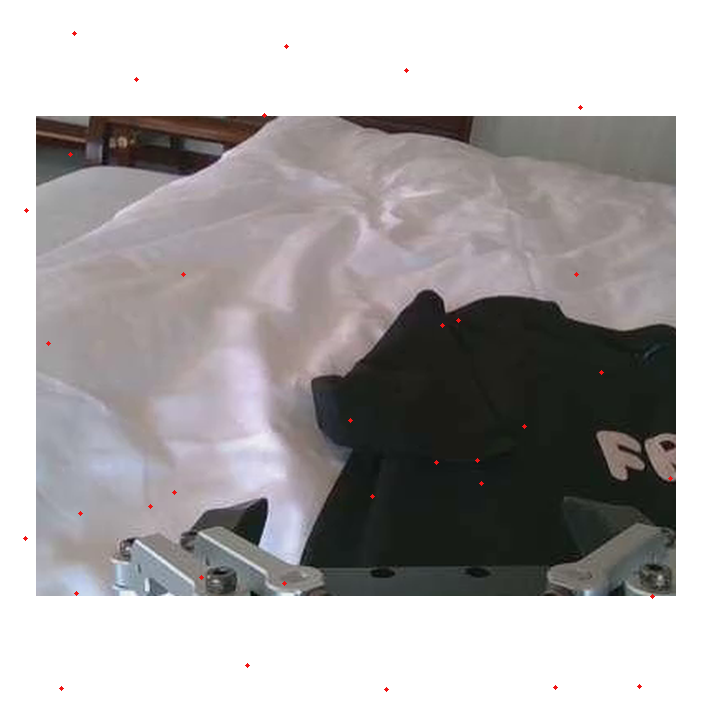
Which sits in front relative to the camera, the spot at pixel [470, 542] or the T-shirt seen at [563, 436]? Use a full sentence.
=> The nearer to the camera, of the spot at pixel [470, 542] and the T-shirt seen at [563, 436], is the spot at pixel [470, 542].
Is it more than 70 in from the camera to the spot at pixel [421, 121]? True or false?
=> true
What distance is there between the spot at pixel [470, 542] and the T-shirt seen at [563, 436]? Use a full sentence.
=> A straight line from the spot at pixel [470, 542] to the T-shirt seen at [563, 436] would be 5.3 in long.
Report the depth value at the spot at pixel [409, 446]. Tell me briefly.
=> The depth of the spot at pixel [409, 446] is 15.5 in.
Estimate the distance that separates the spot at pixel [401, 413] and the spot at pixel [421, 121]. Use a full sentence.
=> The Euclidean distance from the spot at pixel [401, 413] to the spot at pixel [421, 121] measures 110.9 in.
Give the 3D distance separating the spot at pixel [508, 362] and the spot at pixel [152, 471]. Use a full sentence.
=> The 3D distance between the spot at pixel [508, 362] and the spot at pixel [152, 471] comes to 11.3 in.
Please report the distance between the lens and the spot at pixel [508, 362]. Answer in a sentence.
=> The camera's distance to the spot at pixel [508, 362] comes out to 20.4 in.
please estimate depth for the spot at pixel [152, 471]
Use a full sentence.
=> The depth at the spot at pixel [152, 471] is 14.2 in.
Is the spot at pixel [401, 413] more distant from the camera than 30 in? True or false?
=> false
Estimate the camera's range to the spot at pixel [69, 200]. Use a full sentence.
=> From where the picture was taken, the spot at pixel [69, 200] is about 52.7 in away.
